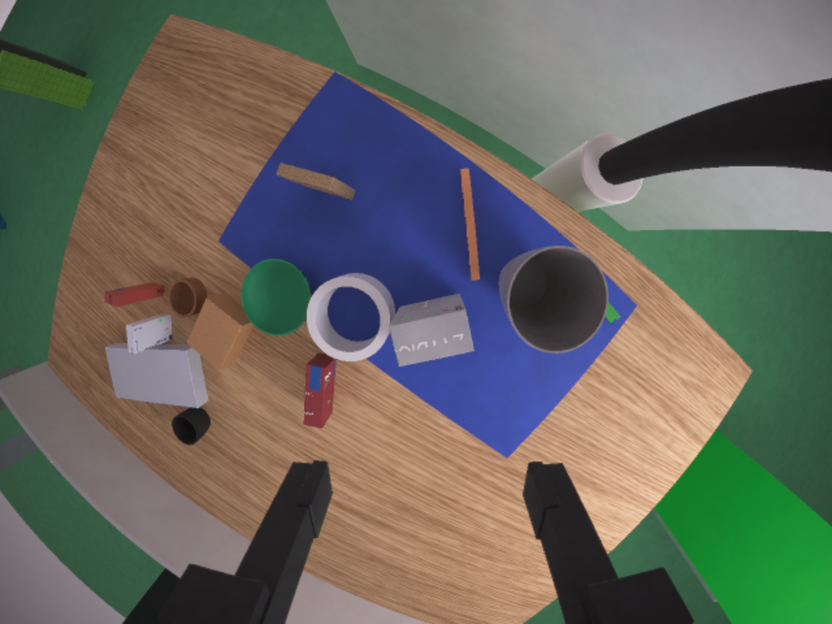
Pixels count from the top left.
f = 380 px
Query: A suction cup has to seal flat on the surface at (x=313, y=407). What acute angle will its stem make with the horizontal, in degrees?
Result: 90 degrees.
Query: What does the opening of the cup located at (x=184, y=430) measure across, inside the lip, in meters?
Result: 0.046 meters.
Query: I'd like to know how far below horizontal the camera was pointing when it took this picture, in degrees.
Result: 79 degrees.
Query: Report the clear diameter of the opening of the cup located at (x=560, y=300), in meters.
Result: 0.089 meters.
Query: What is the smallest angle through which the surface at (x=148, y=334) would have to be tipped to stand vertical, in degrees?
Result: 0 degrees.
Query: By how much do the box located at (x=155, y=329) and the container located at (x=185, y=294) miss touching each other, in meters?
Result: 0.029 meters.
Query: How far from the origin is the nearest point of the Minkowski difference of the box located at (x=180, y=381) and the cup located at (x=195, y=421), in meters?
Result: 0.008 meters.
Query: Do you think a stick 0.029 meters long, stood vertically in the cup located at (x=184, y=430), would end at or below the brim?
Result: Yes.
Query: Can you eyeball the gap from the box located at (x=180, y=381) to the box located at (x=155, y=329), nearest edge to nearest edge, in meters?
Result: 0.008 meters.
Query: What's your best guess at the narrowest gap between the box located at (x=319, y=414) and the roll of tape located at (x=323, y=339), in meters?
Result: 0.016 meters.
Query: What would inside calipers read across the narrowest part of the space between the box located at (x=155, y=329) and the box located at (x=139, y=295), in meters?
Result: 0.027 meters.
